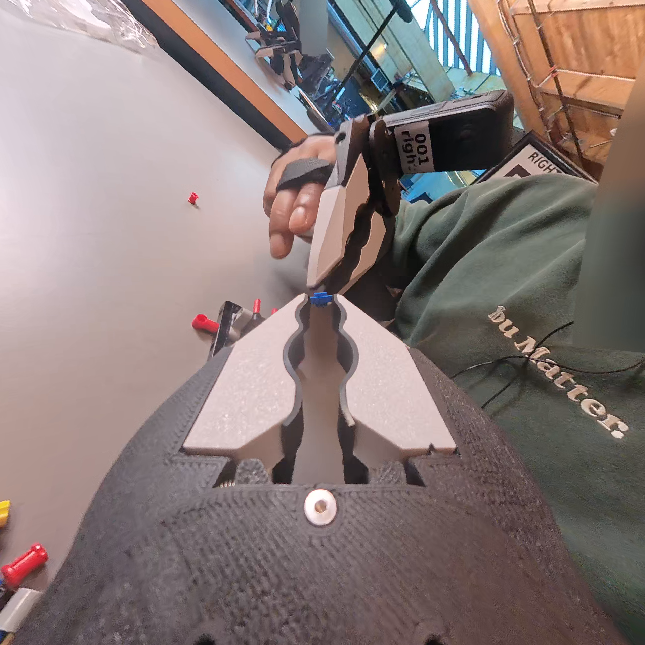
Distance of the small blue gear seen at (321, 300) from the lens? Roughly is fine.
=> 6 inches or so.
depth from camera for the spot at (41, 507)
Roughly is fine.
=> Looks like 4 inches.
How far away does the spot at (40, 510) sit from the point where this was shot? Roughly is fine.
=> That's 4 inches.
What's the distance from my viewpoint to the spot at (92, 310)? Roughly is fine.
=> I'd estimate 6 inches.
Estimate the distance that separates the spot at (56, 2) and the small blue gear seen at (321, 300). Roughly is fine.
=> Estimated: 18 inches.
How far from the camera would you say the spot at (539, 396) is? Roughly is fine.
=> 9 inches from the camera.
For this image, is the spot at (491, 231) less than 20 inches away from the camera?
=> Yes.
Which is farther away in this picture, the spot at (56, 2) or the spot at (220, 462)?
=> The spot at (56, 2), it's more distant.
